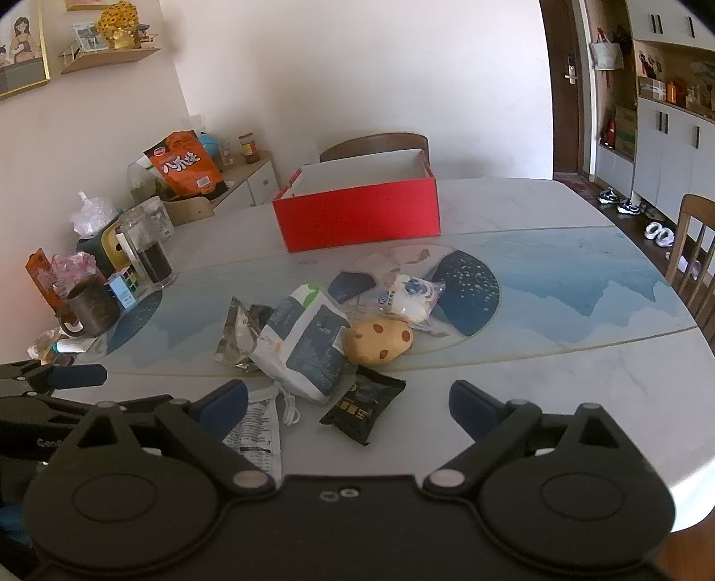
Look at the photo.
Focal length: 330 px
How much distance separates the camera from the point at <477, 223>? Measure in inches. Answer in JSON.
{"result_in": 22}
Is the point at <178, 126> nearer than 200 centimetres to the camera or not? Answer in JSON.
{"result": true}
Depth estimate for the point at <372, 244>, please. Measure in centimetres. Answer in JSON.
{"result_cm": 57}
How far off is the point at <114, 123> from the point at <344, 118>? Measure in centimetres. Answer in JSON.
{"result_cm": 92}
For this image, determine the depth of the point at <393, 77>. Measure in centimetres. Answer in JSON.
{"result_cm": 110}
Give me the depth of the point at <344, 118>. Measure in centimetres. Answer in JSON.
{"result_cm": 124}
